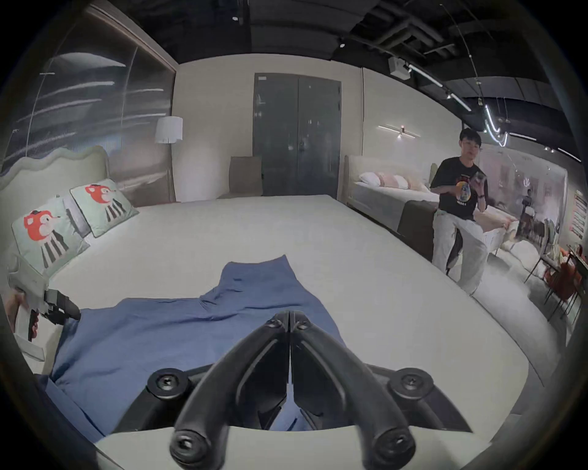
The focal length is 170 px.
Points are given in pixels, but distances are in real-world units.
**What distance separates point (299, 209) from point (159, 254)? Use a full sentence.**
Point (299, 209) and point (159, 254) are 0.70 m apart.

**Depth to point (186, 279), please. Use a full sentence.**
The scene depth at point (186, 279) is 0.36 m.

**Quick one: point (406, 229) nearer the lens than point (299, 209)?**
no

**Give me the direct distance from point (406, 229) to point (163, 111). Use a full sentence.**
Taking depth into account, point (406, 229) and point (163, 111) are 3.58 m apart.

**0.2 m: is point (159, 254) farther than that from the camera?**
yes

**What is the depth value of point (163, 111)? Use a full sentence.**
From the viewpoint of this photo, point (163, 111) is 1.67 m away.

